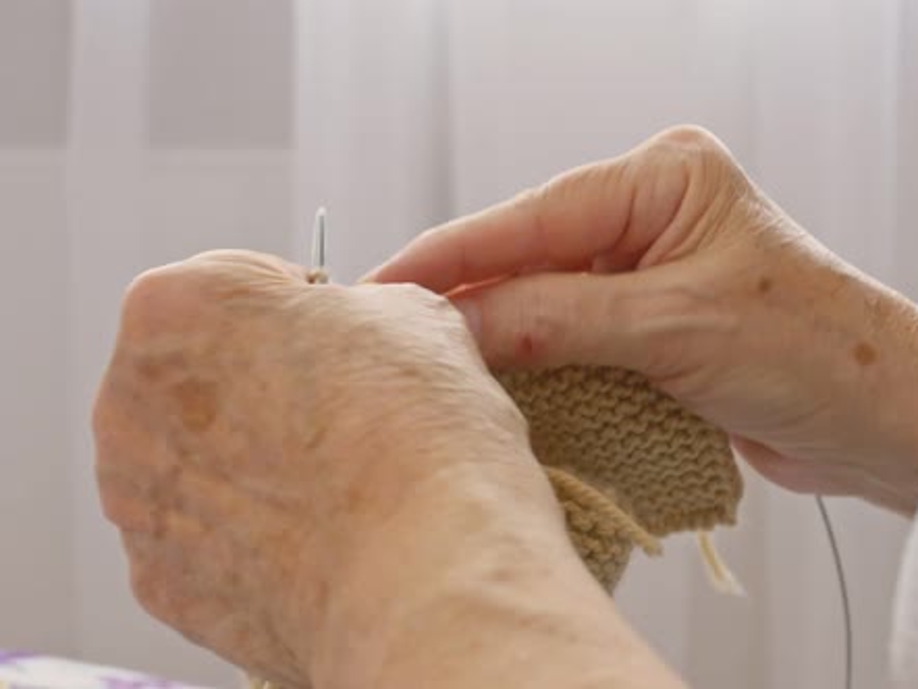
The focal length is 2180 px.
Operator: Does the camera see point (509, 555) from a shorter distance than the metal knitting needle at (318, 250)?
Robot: Yes
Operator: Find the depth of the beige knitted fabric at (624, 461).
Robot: 67 cm
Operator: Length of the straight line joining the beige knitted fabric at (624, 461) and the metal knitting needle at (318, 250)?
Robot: 11 cm
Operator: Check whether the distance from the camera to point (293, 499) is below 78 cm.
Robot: Yes
